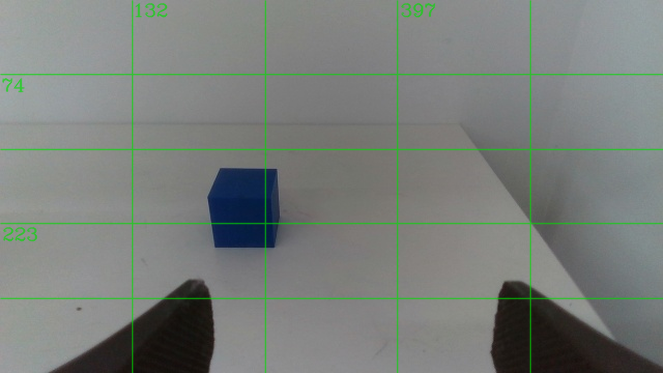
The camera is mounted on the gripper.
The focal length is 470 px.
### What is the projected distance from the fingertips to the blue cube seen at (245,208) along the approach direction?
0.255m

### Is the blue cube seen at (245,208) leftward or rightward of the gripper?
left

